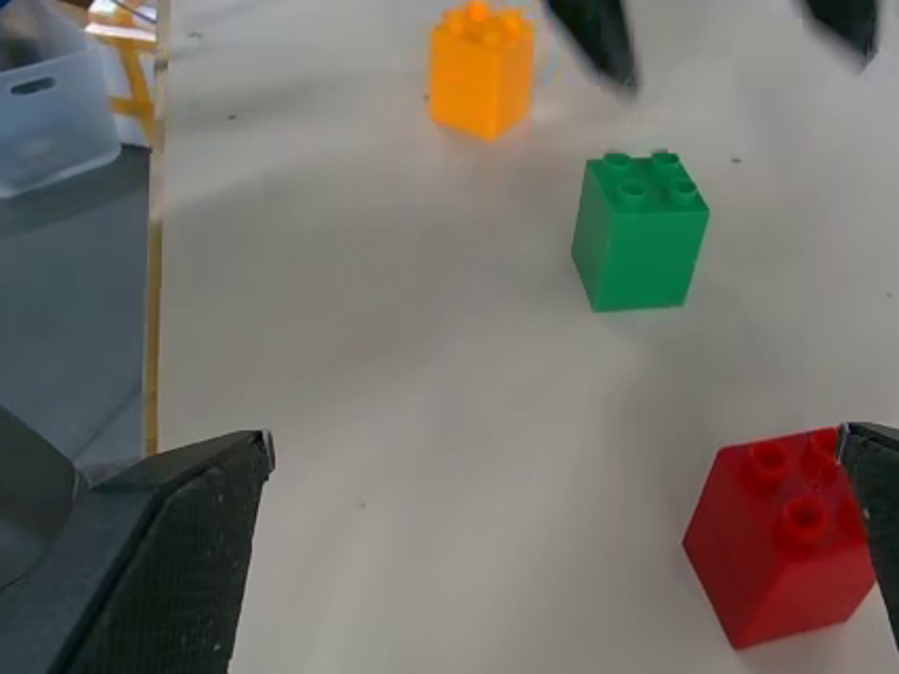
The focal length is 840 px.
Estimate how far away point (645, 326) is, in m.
0.258
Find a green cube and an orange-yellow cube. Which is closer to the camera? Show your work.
Green cube: pixel (643, 219), depth ≈ 23.9 cm
Orange-yellow cube: pixel (479, 43), depth ≈ 30.5 cm
Compare the depths: 23.9 < 30.5
Closer to the camera: green cube
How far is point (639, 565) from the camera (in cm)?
19.8
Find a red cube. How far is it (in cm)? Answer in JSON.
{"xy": [774, 544], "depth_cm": 16.4}
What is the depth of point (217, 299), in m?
0.252
